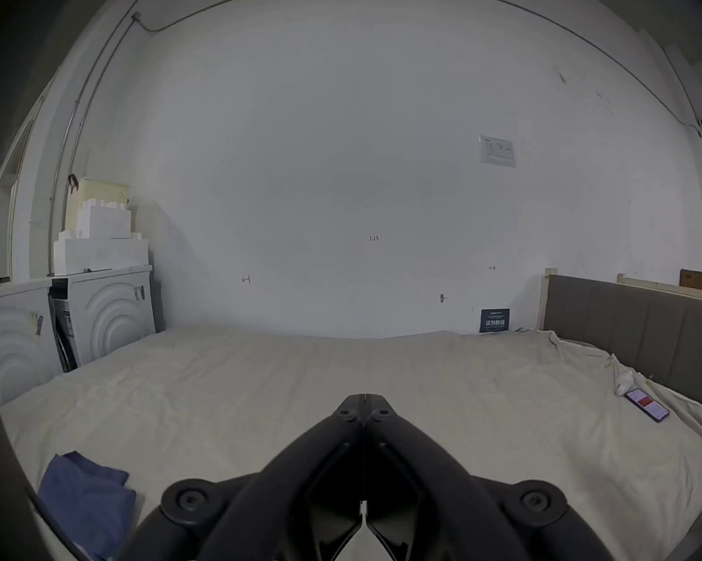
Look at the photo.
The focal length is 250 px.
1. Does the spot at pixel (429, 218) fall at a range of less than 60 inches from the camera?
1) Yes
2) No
1) Yes
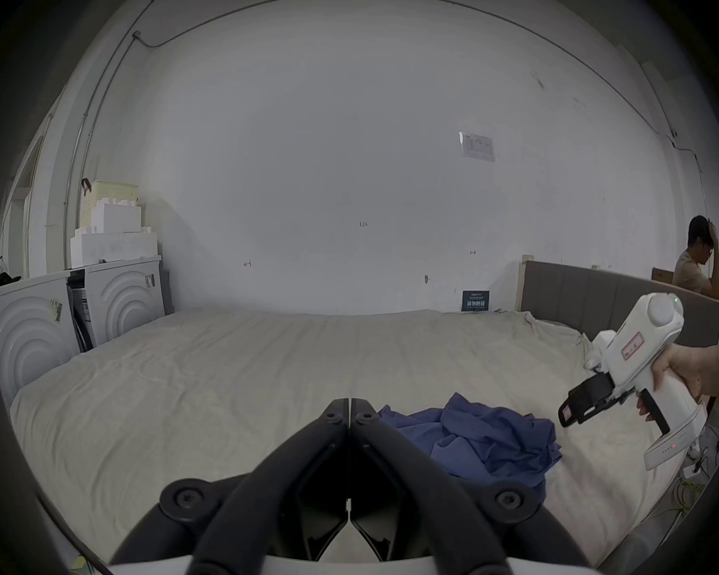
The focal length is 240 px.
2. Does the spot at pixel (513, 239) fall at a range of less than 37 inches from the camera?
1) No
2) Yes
1) No
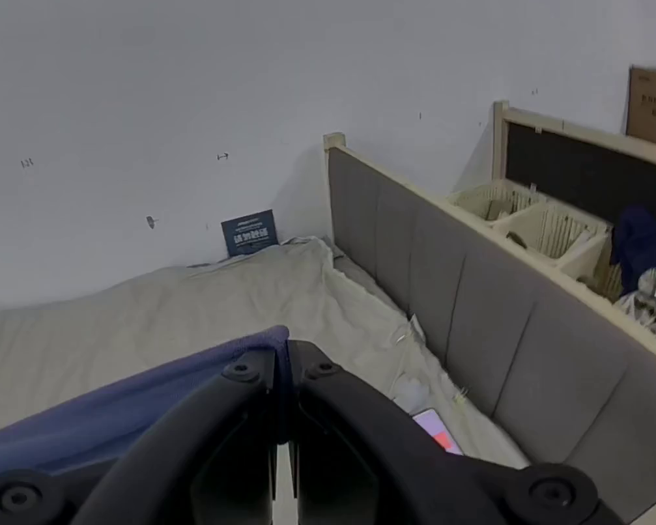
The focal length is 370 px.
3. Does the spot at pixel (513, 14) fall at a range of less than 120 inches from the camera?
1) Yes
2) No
1) Yes
